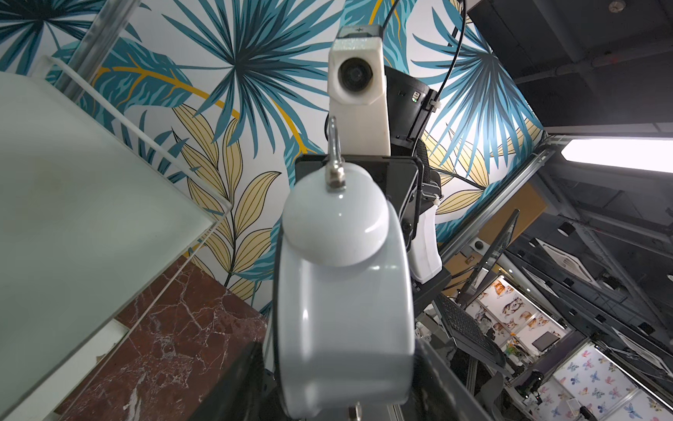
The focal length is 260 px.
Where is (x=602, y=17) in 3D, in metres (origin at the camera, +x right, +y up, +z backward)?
(2.360, 1.603, -2.253)

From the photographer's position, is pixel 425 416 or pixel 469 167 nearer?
pixel 425 416

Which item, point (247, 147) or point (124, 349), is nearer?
point (124, 349)

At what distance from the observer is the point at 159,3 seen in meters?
0.587

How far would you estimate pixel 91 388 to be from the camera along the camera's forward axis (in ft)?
1.257

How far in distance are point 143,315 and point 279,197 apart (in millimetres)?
385

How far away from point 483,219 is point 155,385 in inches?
33.91

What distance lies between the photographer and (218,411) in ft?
0.209

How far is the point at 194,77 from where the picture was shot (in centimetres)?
63.4

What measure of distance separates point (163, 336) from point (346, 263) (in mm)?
595

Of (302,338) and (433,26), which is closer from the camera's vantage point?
(302,338)

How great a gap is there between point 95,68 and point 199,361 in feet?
2.237

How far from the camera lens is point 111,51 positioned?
60.7 centimetres

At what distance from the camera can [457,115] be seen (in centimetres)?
70.4

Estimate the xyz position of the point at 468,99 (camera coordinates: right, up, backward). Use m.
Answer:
(0.358, 0.283, -0.693)

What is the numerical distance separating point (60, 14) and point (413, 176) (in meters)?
0.771

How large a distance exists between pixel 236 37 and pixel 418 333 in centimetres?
141.9

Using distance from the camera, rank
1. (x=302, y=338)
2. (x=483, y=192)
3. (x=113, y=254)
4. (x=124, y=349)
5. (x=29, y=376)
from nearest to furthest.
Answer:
(x=302, y=338)
(x=29, y=376)
(x=113, y=254)
(x=124, y=349)
(x=483, y=192)

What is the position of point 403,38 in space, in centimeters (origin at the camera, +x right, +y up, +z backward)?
(17.0, 40.6, -63.9)

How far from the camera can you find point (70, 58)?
0.578 metres

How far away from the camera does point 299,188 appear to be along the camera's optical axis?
8.7 centimetres

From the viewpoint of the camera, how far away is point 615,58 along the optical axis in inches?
71.23

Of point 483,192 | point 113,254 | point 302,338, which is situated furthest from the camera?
point 483,192
